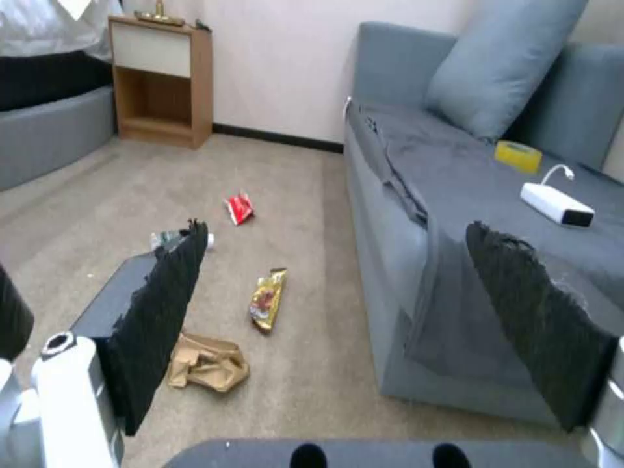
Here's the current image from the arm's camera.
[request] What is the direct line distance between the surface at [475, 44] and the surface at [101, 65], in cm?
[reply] It comes to 174.2 cm.
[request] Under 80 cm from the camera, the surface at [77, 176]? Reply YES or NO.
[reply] NO
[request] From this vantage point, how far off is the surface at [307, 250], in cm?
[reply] 108.7 cm.
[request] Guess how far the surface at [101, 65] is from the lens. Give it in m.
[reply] Estimated at 1.553 m.
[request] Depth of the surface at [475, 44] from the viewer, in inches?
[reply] Looks like 51.4 in.
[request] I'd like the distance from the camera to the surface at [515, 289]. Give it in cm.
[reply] Close to 9.8 cm.
